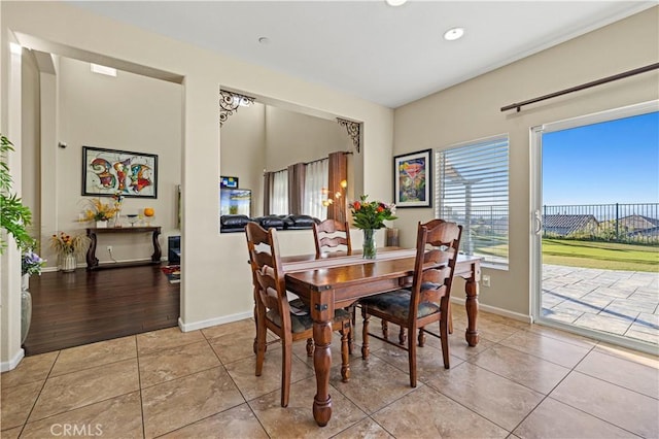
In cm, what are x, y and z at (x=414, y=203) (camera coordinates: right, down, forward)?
(122, -23, 410)

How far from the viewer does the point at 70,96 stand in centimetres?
562

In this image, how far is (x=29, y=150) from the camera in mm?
4949

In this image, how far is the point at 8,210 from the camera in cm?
146

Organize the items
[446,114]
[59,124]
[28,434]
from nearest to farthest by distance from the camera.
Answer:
[28,434], [446,114], [59,124]

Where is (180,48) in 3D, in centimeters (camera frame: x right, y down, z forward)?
(-140, -161, 270)

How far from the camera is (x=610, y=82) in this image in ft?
7.98

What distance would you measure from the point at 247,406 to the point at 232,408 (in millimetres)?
85

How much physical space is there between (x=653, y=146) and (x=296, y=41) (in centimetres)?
318

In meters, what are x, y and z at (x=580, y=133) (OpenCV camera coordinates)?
(2.35, -0.81, 2.68)

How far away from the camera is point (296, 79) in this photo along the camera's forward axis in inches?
134

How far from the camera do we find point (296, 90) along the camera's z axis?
11.2ft

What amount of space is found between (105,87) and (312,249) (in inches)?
237

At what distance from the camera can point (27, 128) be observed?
4930 millimetres

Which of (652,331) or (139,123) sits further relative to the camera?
(139,123)

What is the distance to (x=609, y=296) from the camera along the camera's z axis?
2.61m

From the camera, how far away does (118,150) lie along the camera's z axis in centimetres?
605

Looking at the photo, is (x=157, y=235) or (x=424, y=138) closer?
(x=424, y=138)

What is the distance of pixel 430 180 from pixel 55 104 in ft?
22.2

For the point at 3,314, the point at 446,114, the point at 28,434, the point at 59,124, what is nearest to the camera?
the point at 28,434

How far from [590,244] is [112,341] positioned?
14.4ft

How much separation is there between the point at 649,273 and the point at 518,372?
4.95 ft

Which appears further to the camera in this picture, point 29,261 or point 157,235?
point 157,235
